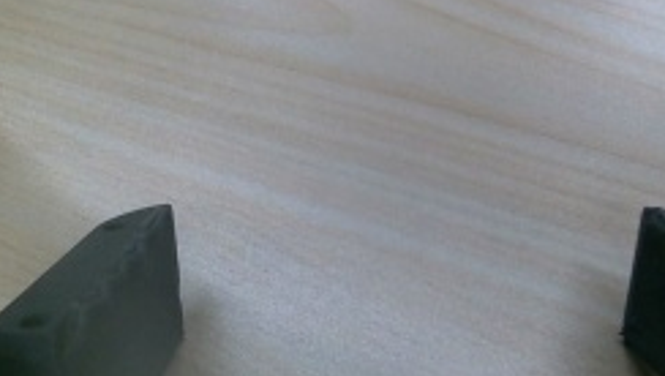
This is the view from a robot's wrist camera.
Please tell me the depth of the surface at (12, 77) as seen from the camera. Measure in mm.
About 135 mm.
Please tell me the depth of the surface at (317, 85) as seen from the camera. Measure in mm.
About 132 mm.
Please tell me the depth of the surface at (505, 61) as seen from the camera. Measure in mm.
About 134 mm.
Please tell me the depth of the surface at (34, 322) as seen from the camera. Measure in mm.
About 57 mm.
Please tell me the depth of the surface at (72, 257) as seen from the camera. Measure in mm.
About 72 mm.
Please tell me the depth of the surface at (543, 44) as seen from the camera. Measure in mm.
About 137 mm.
